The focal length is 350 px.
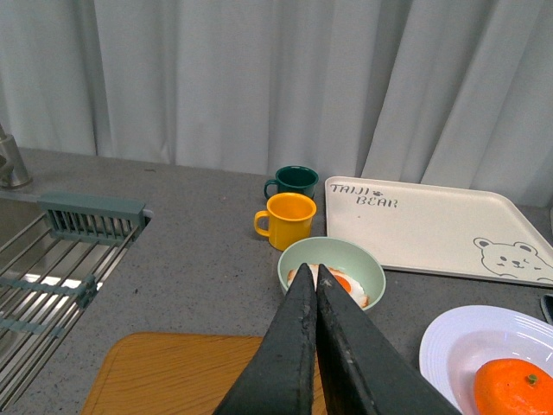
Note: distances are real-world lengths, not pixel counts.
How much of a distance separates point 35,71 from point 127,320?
57.3 cm

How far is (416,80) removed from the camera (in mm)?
596

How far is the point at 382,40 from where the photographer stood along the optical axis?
585mm

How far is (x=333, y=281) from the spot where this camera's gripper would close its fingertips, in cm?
1.3

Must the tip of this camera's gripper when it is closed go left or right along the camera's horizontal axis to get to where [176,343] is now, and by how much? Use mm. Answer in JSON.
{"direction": "left", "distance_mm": 120}

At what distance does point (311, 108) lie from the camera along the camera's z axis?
2.157 ft

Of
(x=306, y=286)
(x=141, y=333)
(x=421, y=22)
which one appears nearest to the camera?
(x=306, y=286)

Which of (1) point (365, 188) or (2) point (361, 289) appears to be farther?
(1) point (365, 188)

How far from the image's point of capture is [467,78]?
0.580 metres

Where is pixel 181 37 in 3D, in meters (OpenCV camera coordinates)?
(-0.170, -0.313, 0.613)

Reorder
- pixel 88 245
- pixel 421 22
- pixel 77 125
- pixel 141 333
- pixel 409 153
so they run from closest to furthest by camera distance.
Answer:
pixel 141 333, pixel 421 22, pixel 88 245, pixel 409 153, pixel 77 125

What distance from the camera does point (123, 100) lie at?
0.694m

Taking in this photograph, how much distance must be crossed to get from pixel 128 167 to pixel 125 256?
0.303m

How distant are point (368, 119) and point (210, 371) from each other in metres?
0.523

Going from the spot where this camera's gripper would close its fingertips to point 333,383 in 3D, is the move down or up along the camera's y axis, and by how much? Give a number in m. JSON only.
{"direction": "down", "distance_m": 0.020}

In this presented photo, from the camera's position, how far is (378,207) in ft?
2.153

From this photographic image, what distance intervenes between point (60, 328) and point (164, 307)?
0.140 meters

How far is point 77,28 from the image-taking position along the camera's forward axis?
25.24 inches

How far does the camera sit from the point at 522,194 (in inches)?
27.47

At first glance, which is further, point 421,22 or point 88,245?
point 88,245

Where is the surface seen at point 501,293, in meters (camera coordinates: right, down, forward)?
(0.328, 0.118, 0.497)

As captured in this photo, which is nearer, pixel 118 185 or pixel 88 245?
pixel 88 245

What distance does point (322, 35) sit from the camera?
1.920 ft

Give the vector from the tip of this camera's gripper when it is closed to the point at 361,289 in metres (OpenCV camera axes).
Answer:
(0.102, 0.082, 0.351)

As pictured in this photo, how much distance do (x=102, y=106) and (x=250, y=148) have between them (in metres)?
0.329

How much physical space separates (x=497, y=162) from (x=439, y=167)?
11.0cm

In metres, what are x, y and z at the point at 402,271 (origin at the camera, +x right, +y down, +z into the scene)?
(0.191, 0.089, 0.523)
